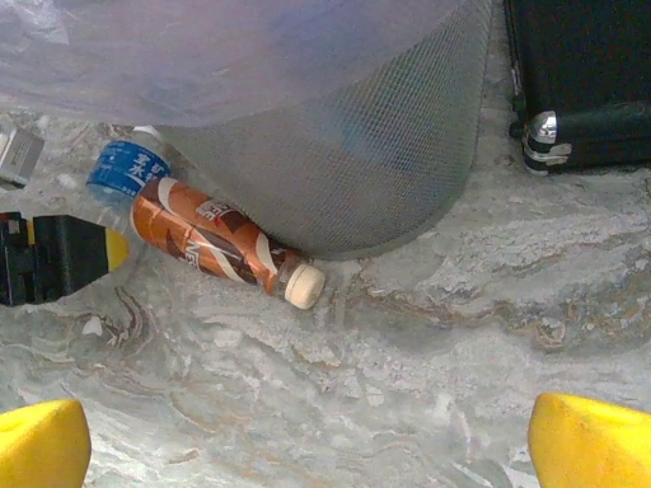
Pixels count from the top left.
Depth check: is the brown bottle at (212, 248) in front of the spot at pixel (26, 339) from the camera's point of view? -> Yep.
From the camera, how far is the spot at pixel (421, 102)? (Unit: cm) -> The camera is 24.2 cm from the spot at pixel (421, 102).
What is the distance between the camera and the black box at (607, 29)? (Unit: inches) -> I'd estimate 13.6 in.
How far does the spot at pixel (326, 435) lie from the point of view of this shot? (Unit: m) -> About 0.346 m from the camera.
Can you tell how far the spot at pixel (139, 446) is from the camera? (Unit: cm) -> It's 37.6 cm away.
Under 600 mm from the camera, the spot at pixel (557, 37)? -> Yep.
